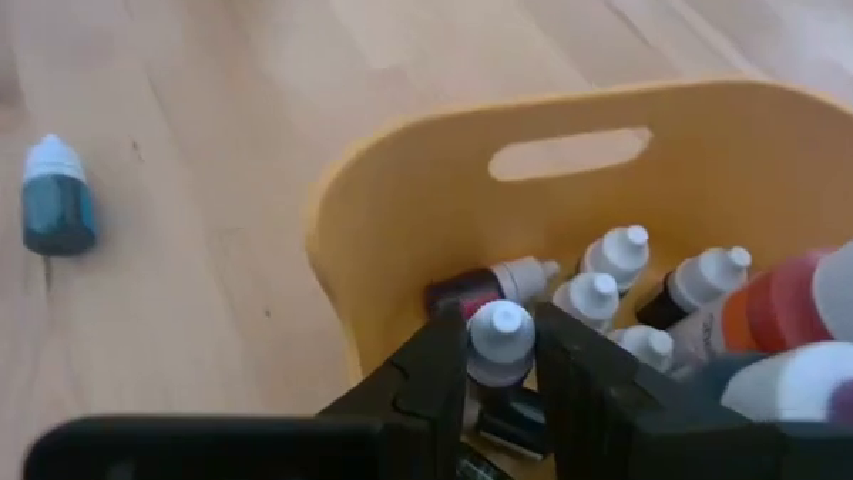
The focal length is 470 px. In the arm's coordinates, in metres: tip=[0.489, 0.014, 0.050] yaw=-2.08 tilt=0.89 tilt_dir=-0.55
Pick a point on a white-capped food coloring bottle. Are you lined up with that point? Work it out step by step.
White-capped food coloring bottle: at (499, 339)
Going straight down, the gripper lands at: (501, 336)
Gap right in the image ≈ -0.002 m
Gap up in the image ≈ -0.005 m
Image right, in the arm's axes = (cos(yaw), sin(yaw)) = (cos(-2.08), sin(-2.08)) = (-0.487, -0.873)
Image up, in the arm's axes = (-sin(yaw), cos(yaw)) = (0.873, -0.487)
Move = gap right × image right + gap up × image up = -0.002 × (-0.487, -0.873) + (-0.005) × (0.873, -0.487) = (-0.003, 0.004) m
Target = tip + move = (0.489, 0.014) + (-0.003, 0.004) = (0.486, 0.018) m
Length of the move = √((-0.003)² + 0.004²) = 0.005 m
Lined up (within 0.02 m)? 0.005 < 0.02, so yes
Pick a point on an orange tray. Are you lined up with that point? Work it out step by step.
Orange tray: at (429, 201)
Going straight down, the gripper lands at: (501, 336)
Gap right in the image ≈ -0.018 m
Gap up in the image ≈ 0.037 m
Image right, in the arm's axes = (cos(yaw), sin(yaw)) = (cos(-2.08), sin(-2.08)) = (-0.487, -0.873)
Image up, in the arm's axes = (-sin(yaw), cos(yaw)) = (0.873, -0.487)
Move = gap right × image right + gap up × image up = -0.018 × (-0.487, -0.873) + 0.037 × (0.873, -0.487) = (0.041, -0.002) m
Target = tip + move = (0.489, 0.014) + (0.041, -0.002) = (0.530, 0.012) m
Length of the move = √(0.041² + (-0.002)²) = 0.041 m
Lined up (within 0.02 m)? 0.041 ≥ 0.02, so no
